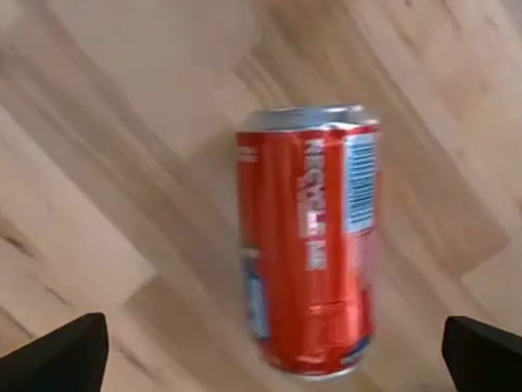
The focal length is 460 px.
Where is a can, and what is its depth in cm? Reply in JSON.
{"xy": [309, 175], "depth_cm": 18.4}
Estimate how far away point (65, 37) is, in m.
0.231
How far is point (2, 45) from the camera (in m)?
0.233
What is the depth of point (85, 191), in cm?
25.5
